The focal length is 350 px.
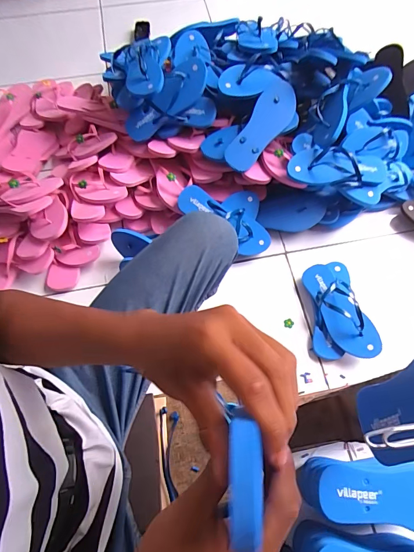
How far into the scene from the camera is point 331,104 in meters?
0.787

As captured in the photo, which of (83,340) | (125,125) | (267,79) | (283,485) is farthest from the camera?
(125,125)

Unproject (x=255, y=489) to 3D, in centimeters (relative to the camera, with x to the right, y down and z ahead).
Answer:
(2.4, 10.4, 16.6)

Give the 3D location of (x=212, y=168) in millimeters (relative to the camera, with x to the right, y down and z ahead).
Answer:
(19, -262, 850)

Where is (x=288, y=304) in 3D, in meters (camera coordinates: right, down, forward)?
(0.197, 0.067, 0.811)

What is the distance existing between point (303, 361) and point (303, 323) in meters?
0.091

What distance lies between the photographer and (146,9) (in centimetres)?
136.1

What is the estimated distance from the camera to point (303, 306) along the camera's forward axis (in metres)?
0.811

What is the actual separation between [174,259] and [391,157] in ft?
2.368

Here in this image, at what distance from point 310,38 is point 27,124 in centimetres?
79.7

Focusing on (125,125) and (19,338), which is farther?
(125,125)

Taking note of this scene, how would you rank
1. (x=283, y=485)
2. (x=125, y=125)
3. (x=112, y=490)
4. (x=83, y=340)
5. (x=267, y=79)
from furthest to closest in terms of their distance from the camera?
1. (x=125, y=125)
2. (x=267, y=79)
3. (x=112, y=490)
4. (x=83, y=340)
5. (x=283, y=485)

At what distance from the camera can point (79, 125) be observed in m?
0.979

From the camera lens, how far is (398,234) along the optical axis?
0.875 metres

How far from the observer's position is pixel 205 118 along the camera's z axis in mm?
837

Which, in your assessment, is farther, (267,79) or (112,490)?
(267,79)

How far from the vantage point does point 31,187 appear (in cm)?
84.2

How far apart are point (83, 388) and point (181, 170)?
58.5 cm

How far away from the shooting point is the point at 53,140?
1.033 metres

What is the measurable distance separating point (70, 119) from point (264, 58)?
54.0 cm

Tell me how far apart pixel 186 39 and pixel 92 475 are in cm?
96.1

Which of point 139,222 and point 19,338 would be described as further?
point 139,222

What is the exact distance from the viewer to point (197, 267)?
497mm
